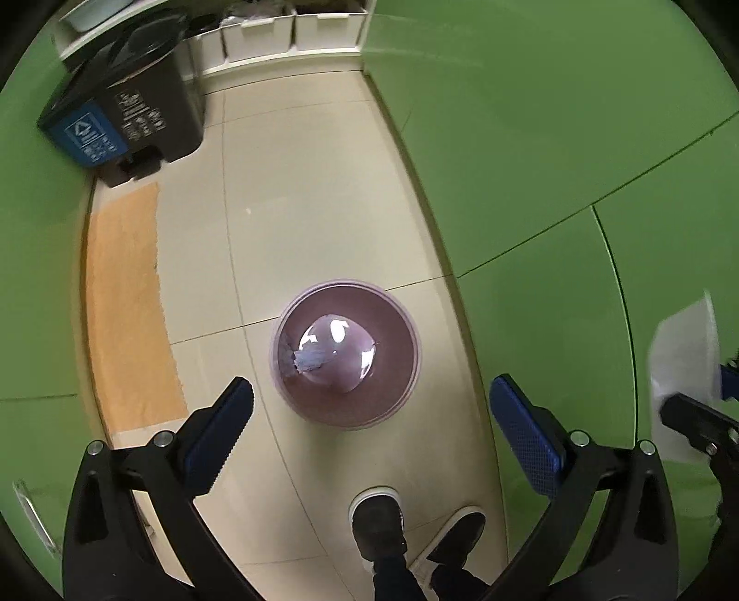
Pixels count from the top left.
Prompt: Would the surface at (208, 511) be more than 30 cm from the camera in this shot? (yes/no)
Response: Yes

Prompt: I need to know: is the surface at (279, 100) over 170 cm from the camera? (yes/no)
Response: No

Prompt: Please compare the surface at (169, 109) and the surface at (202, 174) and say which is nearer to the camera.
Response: The surface at (169, 109)

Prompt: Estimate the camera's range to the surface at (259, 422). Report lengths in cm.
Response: 51.3 cm

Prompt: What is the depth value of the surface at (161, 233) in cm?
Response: 53.9 cm

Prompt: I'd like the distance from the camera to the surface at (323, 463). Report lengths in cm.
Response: 52.0 cm

